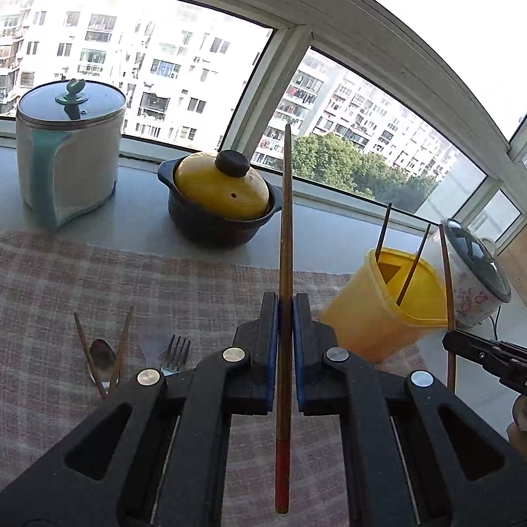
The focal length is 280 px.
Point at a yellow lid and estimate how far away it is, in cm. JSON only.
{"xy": [221, 184], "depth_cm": 35.6}
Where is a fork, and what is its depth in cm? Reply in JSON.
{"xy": [174, 358], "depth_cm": 25.4}
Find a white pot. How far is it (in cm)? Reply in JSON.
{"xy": [68, 125], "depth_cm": 21.7}
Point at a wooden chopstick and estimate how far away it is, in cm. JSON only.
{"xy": [283, 419], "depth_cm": 10.3}
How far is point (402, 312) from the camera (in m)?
0.26
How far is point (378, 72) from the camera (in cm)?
44.3
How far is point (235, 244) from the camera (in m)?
0.41
